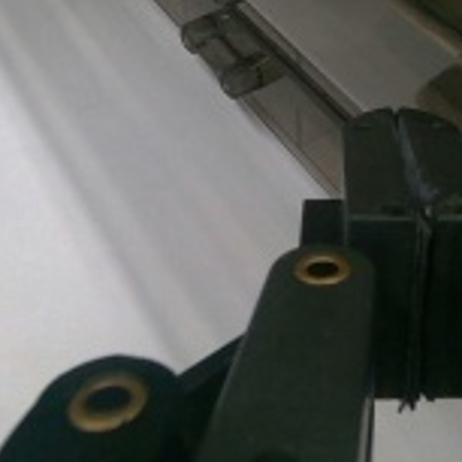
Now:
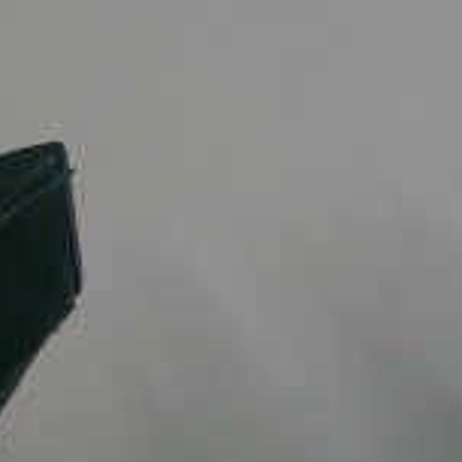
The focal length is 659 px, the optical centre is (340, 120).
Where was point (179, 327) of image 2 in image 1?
out of view
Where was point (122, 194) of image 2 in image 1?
out of view
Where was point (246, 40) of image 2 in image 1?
out of view
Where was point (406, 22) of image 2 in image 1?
out of view
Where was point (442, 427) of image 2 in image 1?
out of view
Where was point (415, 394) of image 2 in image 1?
out of view
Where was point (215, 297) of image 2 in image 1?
out of view
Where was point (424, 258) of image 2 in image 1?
out of view
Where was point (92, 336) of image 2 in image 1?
out of view
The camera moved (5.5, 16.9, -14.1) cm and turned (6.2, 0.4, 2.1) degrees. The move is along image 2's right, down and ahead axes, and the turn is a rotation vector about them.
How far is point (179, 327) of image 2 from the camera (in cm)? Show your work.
Match in image 1: out of view, so can't triangulate
Estimated depth ≈ 14.0 cm
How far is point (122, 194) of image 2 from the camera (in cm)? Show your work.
Match in image 1: out of view, so can't triangulate
Estimated depth ≈ 16.9 cm
